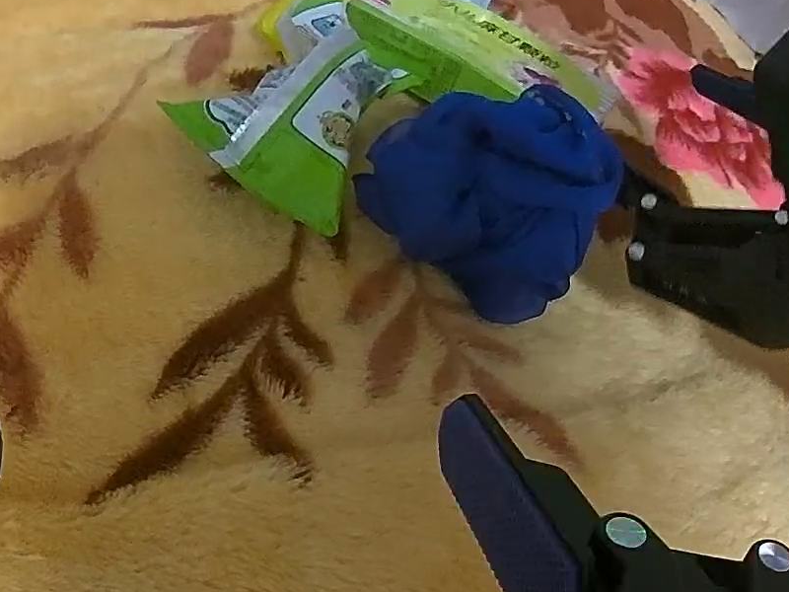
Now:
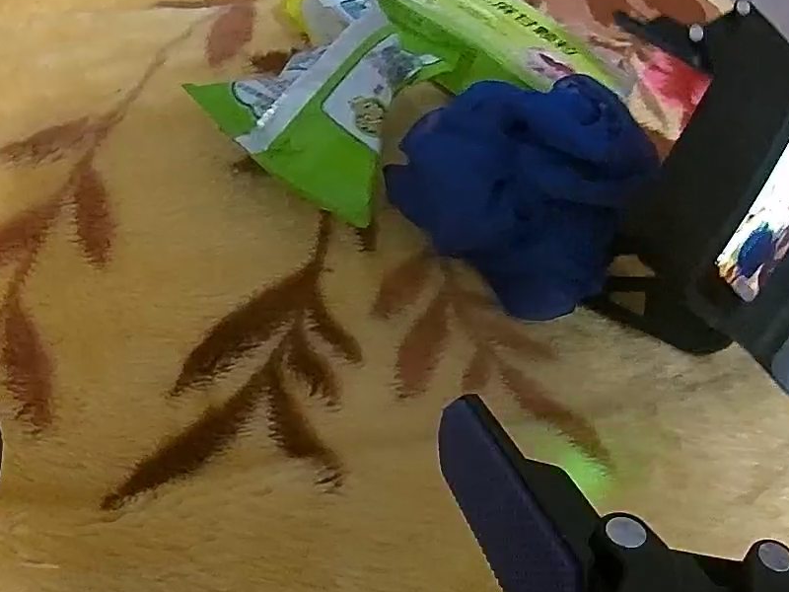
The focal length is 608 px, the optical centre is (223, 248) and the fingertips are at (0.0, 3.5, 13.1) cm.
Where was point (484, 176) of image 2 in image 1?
[448, 184]
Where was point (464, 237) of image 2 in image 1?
[431, 243]
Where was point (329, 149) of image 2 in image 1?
[299, 162]
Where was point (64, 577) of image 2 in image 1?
[51, 568]
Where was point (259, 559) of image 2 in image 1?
[235, 551]
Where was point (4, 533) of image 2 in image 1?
out of view
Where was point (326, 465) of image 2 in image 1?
[298, 462]
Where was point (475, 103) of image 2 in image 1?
[443, 113]
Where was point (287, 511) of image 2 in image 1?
[261, 506]
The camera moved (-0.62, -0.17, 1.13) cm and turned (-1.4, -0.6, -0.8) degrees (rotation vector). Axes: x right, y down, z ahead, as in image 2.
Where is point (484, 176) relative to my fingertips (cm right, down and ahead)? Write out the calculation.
In image 1: (448, 184)
Lens distortion: too large to triangulate
Estimated depth ≈ 19.2 cm
Right of the camera ≈ 8.9 cm
Down from the camera ≈ -2.4 cm
From the fingertips = (right, down, depth) - fingertips = (8.9, -2.4, 19.2) - (0.0, 3.5, 13.1) = (8.9, -5.9, 6.1) cm
If I closed now, would that point be between the fingertips? no
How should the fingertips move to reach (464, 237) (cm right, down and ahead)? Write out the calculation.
In image 1: (431, 243)
Lens distortion: too large to triangulate
Estimated depth ≈ 20.1 cm
Right of the camera ≈ 8.4 cm
Down from the camera ≈ -0.4 cm
From the fingertips = (right, down, depth) - fingertips = (8.4, -0.4, 20.1) - (0.0, 3.5, 13.1) = (8.4, -3.9, 7.0) cm
If I closed now, would that point be between the fingertips? no
